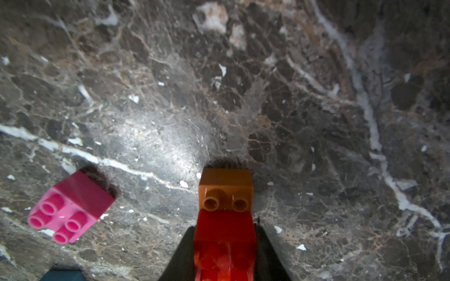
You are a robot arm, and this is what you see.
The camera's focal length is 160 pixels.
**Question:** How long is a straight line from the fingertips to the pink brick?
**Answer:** About 0.095 metres straight-line.

